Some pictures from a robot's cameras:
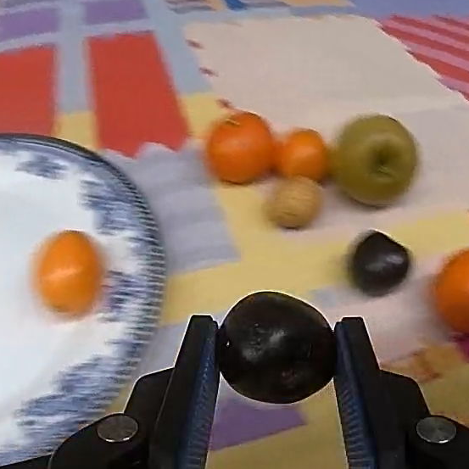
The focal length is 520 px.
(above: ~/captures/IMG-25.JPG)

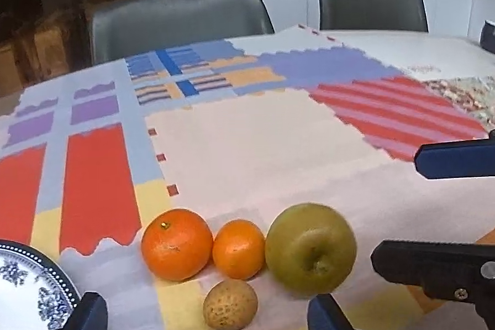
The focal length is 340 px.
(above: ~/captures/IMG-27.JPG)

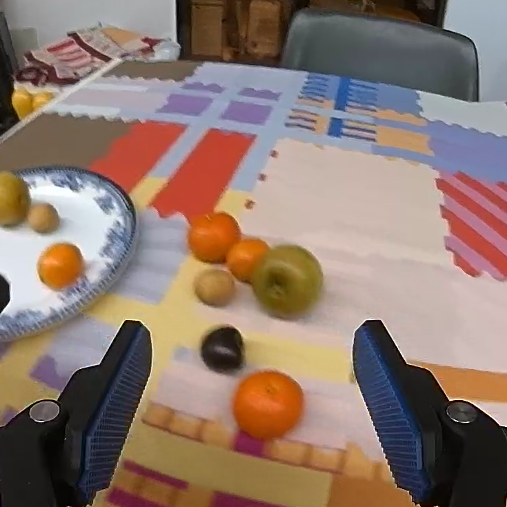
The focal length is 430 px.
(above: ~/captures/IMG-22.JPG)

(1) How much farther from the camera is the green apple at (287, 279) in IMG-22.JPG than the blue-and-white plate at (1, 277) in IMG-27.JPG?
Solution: 7.7 cm.
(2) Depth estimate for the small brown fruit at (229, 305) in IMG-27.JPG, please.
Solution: Around 15.7 cm.
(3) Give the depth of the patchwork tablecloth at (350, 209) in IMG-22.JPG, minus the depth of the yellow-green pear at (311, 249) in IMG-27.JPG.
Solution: 23.9 cm.
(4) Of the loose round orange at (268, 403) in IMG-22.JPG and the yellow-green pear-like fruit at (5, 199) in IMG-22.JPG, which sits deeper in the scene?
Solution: The yellow-green pear-like fruit.
